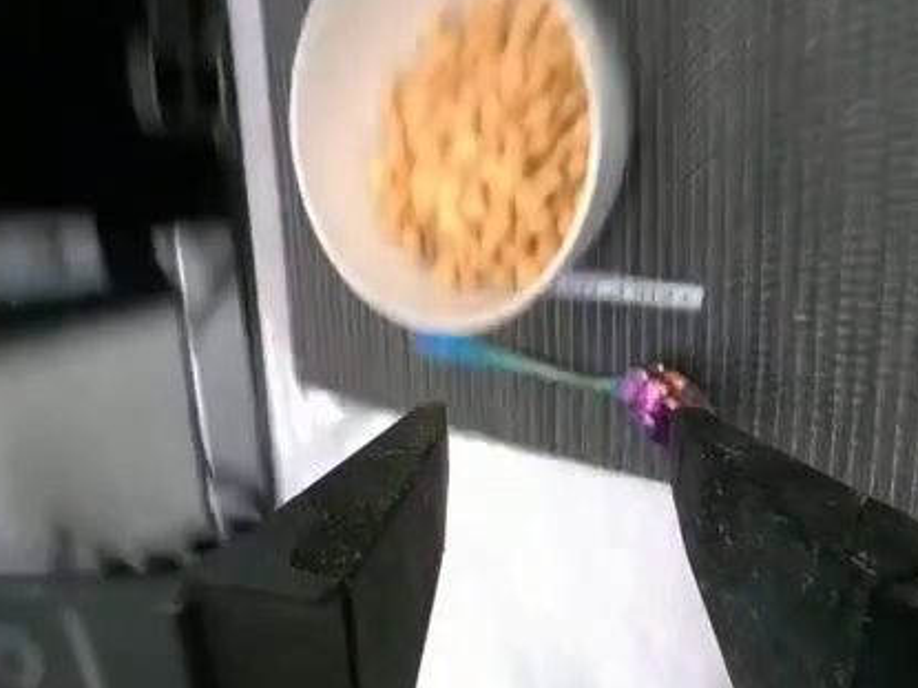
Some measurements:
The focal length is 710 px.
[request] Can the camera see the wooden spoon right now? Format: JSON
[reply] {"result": false}
[request] For the next grasp on the bowl seen at column 452, row 133, shift left or shift right? Format: JSON
[reply] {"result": "left"}
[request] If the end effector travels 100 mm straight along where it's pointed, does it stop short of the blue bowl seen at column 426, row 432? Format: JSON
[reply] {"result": null}
